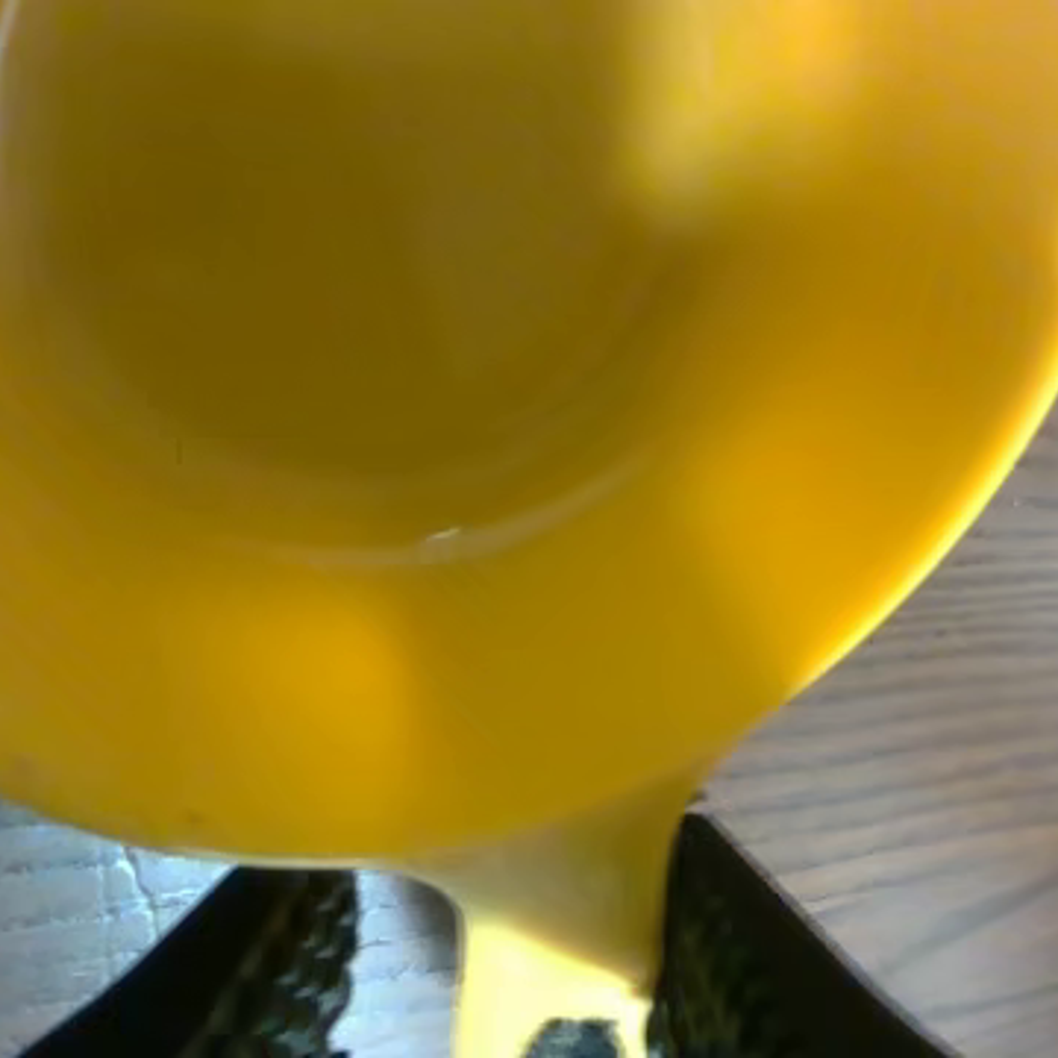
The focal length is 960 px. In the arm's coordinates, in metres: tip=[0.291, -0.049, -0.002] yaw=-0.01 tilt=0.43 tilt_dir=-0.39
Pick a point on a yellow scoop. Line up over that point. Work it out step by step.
Yellow scoop: at (342, 395)
Spot straight below the gripper: (492, 868)
Gap right in the image: about -0.007 m
Gap up in the image: about 0.049 m
Image right, in the arm's axes = (cos(yaw), sin(yaw)) = (cos(-0.01), sin(-0.01)) = (1.000, -0.010)
Image up, in the arm's axes = (-sin(yaw), cos(yaw)) = (0.010, 1.000)
Move = gap right * image right + gap up * image up = -0.007 * (1.000, -0.010) + 0.049 * (0.010, 1.000) = (-0.007, 0.049) m
Target = tip + move = (0.291, -0.049) + (-0.007, 0.049) = (0.284, 0.000) m
Distance to move = sqrt((-0.007)^2 + 0.049^2) = 0.049 m
Lined up before moving (within 0.02 m)? 0.049 >= 0.02, so no
